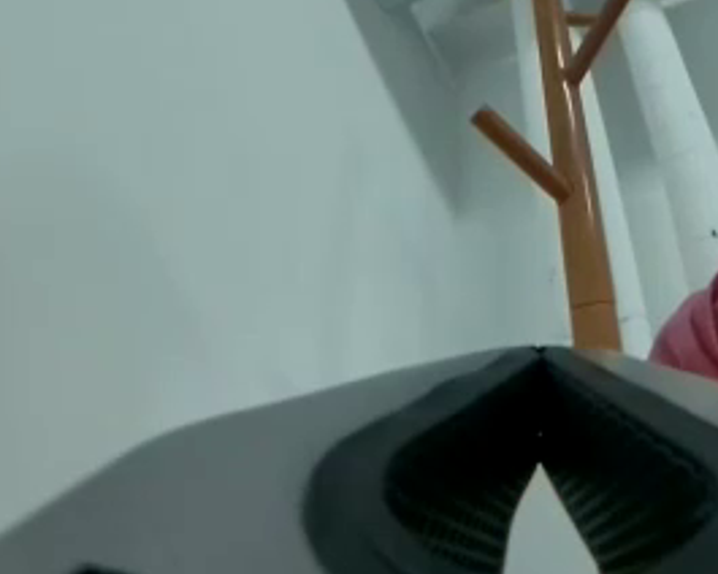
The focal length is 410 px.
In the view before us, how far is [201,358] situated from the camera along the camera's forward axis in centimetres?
47.0

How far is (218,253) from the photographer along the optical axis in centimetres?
49.4

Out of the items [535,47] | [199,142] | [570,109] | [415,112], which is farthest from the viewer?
[415,112]

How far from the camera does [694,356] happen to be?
0.14 meters

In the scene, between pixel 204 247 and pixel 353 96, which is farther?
pixel 353 96

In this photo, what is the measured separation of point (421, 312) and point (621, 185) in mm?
429

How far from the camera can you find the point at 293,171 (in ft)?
1.89

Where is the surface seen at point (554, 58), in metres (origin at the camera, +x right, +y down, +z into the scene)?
(0.154, -0.190, 0.278)

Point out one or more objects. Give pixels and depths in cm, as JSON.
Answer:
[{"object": "pole", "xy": [573, 169], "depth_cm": 25.4}]

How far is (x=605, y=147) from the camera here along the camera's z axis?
1.503 feet

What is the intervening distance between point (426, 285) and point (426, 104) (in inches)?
15.62

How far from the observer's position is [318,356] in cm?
58.1

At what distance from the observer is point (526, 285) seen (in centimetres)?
75.2

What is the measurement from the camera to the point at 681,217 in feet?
1.24

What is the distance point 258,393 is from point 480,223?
0.55 m

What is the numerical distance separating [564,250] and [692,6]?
0.78m

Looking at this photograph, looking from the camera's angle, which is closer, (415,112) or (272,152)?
(272,152)

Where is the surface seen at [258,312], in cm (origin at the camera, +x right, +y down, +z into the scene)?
(-11.8, 3.2, 52.7)
